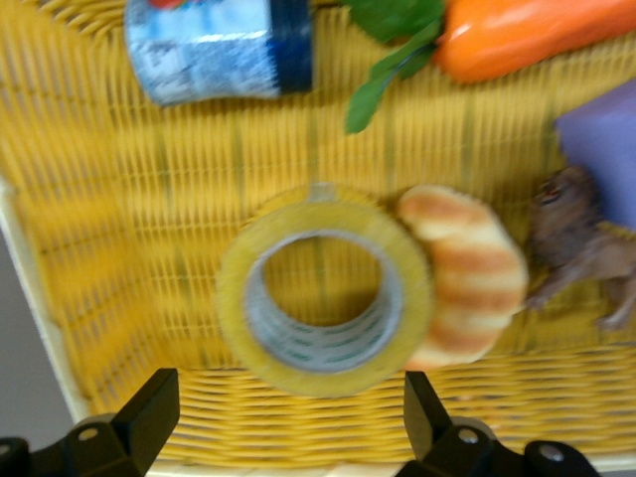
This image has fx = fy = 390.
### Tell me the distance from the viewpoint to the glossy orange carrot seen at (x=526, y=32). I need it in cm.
16.8 cm

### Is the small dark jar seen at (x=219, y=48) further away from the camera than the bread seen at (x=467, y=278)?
No

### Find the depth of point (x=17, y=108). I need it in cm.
18.1 cm

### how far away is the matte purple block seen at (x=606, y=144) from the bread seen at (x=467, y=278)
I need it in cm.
9.1 cm

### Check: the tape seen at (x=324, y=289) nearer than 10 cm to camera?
No

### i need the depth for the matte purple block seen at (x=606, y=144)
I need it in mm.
180 mm

